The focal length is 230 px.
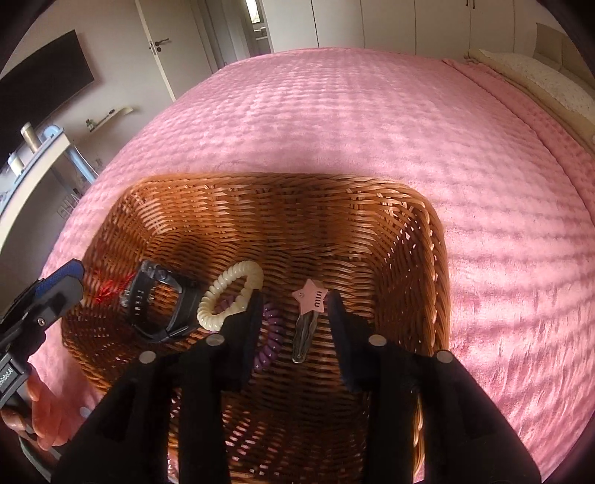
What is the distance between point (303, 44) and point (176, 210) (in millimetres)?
1829

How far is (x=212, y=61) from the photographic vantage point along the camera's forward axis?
2.017 m

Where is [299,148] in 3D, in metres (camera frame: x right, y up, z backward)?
(0.003, 0.120, -0.277)

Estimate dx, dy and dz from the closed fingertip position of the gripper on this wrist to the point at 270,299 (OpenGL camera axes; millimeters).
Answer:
(-20, -5, -35)

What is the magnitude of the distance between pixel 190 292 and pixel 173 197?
0.111 metres

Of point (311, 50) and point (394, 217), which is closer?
point (394, 217)

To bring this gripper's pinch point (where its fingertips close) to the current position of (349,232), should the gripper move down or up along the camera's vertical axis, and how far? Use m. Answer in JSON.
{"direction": "up", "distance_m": 0.043}

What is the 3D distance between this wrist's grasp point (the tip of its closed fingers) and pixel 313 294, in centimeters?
1.9

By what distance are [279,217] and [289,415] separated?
0.143 metres

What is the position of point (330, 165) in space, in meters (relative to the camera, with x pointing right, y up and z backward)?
(0.038, 0.088, -0.250)

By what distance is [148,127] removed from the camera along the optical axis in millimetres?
504

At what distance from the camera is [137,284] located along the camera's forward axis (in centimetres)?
15.0

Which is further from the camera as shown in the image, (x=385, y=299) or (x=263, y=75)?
(x=263, y=75)

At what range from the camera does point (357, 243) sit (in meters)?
0.171

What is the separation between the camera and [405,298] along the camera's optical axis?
0.120 m

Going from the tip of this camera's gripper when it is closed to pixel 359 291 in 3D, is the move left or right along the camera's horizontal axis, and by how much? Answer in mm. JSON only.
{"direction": "right", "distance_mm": 44}

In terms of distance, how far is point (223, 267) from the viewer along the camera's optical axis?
0.184m

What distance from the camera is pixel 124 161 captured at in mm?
396

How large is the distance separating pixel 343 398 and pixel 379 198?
0.133m

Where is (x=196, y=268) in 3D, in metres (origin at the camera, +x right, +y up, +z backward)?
(-0.088, -0.023, -0.188)

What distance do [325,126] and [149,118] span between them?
1.947m

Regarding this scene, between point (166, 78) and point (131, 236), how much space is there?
214.4 cm

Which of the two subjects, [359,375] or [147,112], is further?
[147,112]

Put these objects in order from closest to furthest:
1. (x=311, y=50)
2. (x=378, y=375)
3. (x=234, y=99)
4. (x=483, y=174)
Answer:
(x=378, y=375)
(x=483, y=174)
(x=234, y=99)
(x=311, y=50)

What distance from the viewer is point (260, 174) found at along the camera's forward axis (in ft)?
0.553

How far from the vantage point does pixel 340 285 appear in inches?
6.45

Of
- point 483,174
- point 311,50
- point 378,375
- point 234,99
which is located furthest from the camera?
point 311,50
